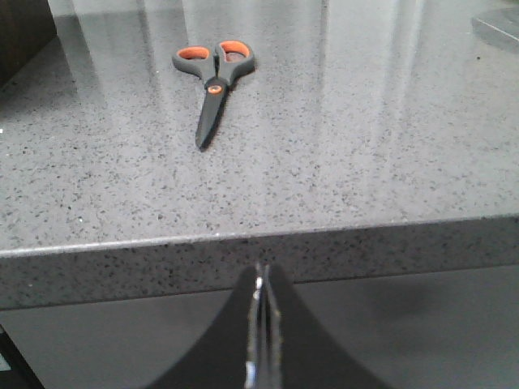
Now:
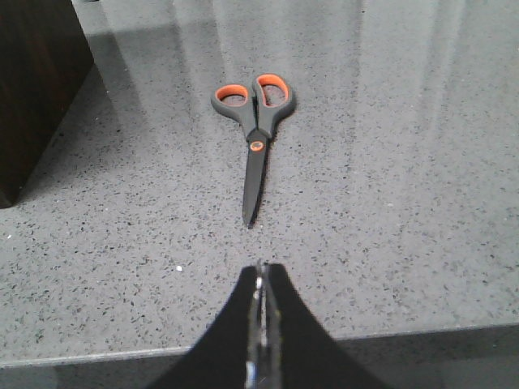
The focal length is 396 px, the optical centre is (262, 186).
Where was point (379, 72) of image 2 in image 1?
[337, 45]
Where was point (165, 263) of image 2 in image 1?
[110, 177]
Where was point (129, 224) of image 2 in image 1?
[75, 148]
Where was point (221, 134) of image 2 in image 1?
[180, 84]
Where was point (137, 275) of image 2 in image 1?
[78, 186]
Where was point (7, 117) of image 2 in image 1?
out of view
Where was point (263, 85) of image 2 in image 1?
[225, 51]
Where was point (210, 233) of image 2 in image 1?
[160, 155]
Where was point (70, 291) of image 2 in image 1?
[2, 198]
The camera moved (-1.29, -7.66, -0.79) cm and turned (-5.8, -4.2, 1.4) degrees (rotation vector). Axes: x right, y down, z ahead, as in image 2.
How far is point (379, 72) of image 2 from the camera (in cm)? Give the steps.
Same point in image 1: (337, 45)
Lens distortion: small
Corrected for the turn = (337, 45) rotated by (5.8, 4.2, -1.4) degrees = (367, -7)
Shift in y = -7 − 72 = -79 px
Pixels from centre = -7 − 186 = -193 px
Depth = (focal length × move down − pixels from centre × move ahead) / shift = (396 × (-7.66) − (-193) × (-0.79)) / (-79) = (-3033.36 − 152.47) / (-79) = -3185.83 / (-79) = 40.3 cm
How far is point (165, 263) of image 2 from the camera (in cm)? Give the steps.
Same point in image 1: (110, 177)
Lens distortion: small
Corrected for the turn = (110, 177) rotated by (5.8, 4.2, -1.4) degrees = (141, 141)
Shift in y = 141 − 263 = -122 px
Pixels from centre = 141 − 186 = -45 px
Depth = (focal length × move down − pixels from centre × move ahead) / shift = (396 × (-7.66) − (-45) × (-0.79)) / (-122) = (-3033.36 − 35.55) / (-122) = -3068.91 / (-122) = 25.2 cm
